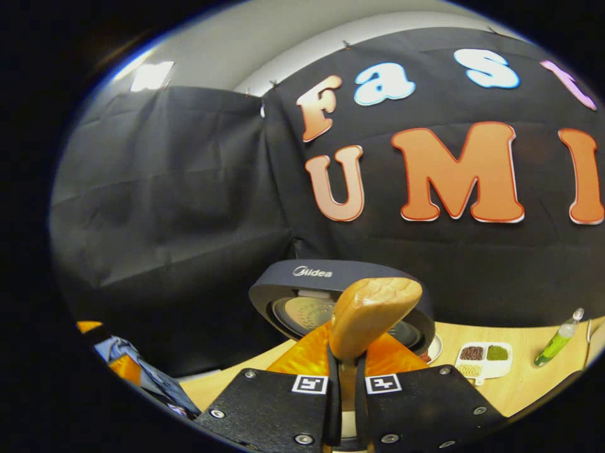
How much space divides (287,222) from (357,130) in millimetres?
591

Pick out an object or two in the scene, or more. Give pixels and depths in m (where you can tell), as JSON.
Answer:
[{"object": "green bottle", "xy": [558, 343]}, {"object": "cooker lid", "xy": [324, 284], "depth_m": 0.151}]

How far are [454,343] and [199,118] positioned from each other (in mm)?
1552

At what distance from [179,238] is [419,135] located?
1.038m

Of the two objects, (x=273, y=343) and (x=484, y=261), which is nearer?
(x=484, y=261)

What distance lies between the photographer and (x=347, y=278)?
0.150m

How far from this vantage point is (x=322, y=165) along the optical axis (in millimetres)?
747

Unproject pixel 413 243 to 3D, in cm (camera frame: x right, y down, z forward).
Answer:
(34.0, 5.9, 55.8)

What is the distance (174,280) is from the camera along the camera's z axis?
0.756 m

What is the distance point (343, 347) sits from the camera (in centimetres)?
8.3

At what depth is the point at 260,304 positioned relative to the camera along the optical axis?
221 millimetres

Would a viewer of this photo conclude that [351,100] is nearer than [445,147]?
No

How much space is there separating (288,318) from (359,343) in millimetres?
198

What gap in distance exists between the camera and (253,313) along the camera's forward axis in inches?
41.12

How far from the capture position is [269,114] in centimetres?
90.5

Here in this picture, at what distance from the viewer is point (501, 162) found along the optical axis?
0.301m

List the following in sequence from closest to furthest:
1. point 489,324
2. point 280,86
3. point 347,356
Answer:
point 347,356, point 489,324, point 280,86

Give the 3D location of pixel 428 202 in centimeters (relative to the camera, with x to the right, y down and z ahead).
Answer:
(35.5, -8.3, 49.5)
